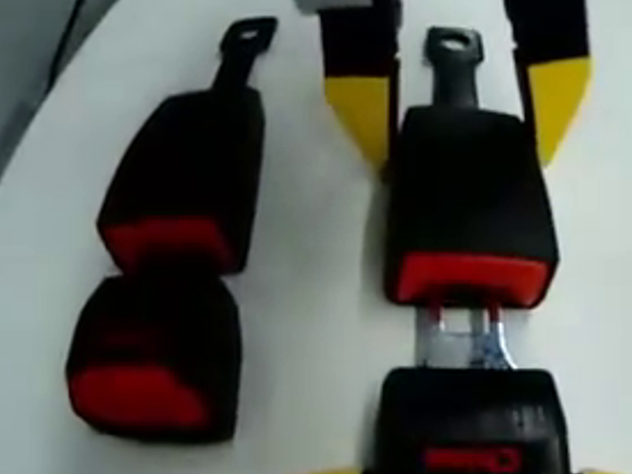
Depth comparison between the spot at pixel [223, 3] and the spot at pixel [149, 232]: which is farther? The spot at pixel [223, 3]
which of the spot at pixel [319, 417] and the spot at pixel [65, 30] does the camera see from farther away The spot at pixel [65, 30]
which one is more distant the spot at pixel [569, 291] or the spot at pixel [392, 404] The spot at pixel [569, 291]
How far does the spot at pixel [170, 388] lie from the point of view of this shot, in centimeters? 12.1 centimeters
